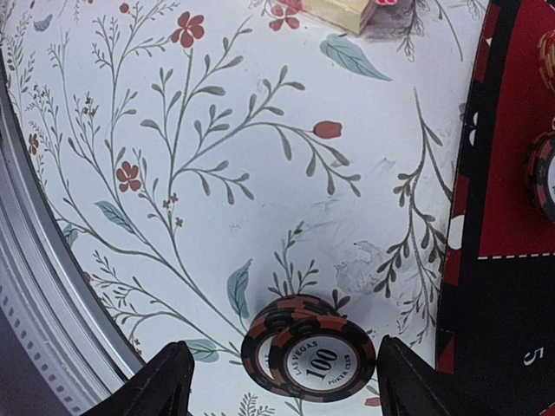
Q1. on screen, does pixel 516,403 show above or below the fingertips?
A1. below

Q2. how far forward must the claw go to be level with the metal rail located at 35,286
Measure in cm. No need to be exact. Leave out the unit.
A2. 6

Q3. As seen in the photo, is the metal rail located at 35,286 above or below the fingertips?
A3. above

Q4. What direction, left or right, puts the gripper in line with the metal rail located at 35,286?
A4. left

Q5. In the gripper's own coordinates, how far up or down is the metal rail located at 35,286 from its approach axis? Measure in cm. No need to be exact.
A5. 3 down

